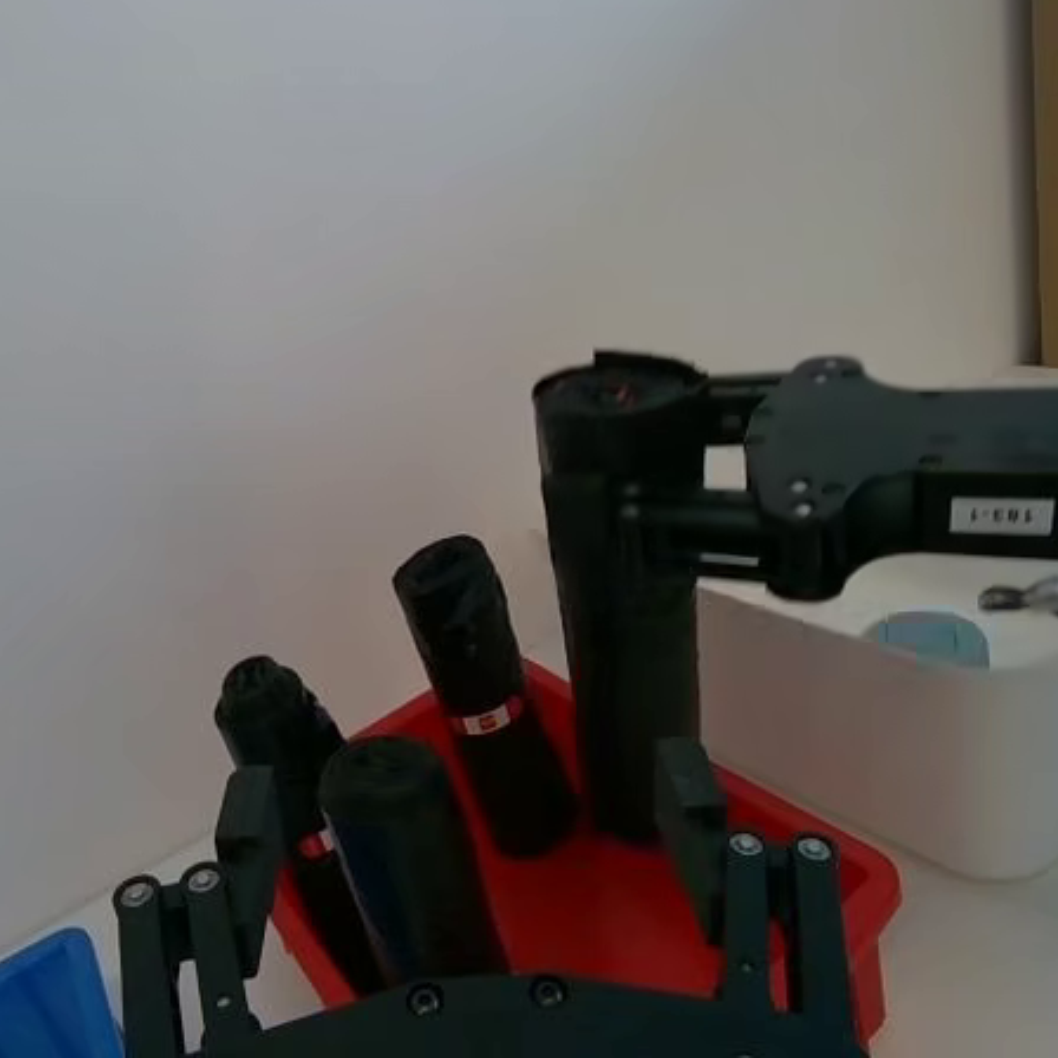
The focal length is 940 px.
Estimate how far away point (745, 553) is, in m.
0.23
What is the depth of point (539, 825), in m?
0.44
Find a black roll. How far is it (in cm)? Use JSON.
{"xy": [390, 808], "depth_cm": 27.0}
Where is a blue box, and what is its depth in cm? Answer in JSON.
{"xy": [38, 1004], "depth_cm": 38.5}
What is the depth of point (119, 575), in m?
0.49
